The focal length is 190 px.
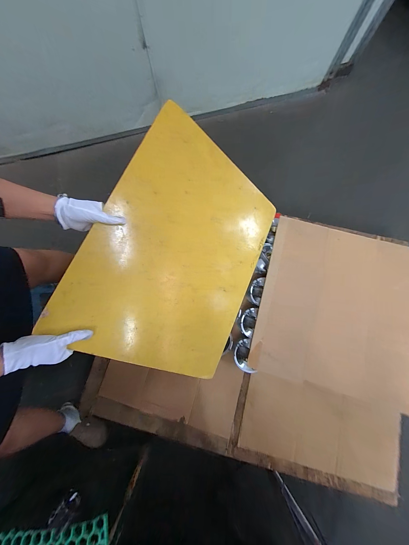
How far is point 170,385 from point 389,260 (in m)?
1.00

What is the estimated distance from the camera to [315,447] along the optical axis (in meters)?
0.73

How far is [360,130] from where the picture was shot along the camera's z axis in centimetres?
134.9

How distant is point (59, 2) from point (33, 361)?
1083 millimetres

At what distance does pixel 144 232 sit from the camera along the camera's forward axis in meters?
0.49

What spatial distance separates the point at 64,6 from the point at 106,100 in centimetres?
28.5

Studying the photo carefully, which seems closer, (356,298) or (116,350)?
(116,350)

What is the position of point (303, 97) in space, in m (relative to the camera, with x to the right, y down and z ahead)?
(0.656, -1.156, 1.272)

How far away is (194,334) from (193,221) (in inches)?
13.56

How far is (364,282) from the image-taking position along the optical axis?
746mm

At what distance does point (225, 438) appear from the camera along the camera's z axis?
2.369 ft

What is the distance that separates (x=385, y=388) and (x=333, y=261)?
1.556ft

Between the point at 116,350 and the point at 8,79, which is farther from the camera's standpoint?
the point at 8,79

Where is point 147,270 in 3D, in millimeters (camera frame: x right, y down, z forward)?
(-150, -6, 501)

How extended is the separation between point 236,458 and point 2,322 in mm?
877

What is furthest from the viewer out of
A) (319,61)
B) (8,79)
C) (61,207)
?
(319,61)

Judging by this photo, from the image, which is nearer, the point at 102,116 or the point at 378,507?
the point at 378,507

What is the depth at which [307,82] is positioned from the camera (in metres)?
1.16

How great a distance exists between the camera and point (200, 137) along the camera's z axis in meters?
0.56

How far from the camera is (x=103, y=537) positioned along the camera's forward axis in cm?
21.6

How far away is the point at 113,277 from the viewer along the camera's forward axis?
462 mm

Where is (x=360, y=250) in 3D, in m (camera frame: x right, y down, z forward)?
(0.615, -0.086, 0.758)

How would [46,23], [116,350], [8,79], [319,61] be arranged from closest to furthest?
1. [116,350]
2. [46,23]
3. [8,79]
4. [319,61]
